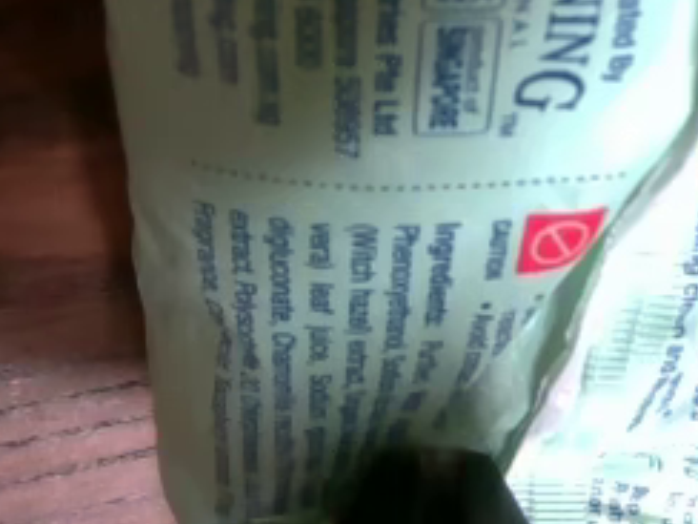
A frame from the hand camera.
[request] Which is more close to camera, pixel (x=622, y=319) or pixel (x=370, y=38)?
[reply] pixel (x=370, y=38)
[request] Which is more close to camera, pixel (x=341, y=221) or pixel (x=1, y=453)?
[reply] pixel (x=341, y=221)
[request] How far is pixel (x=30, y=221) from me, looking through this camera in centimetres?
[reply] 8
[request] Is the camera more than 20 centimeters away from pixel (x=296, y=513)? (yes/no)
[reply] No.
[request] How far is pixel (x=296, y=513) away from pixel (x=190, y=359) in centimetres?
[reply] 2
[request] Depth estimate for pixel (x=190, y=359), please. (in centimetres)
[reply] 8
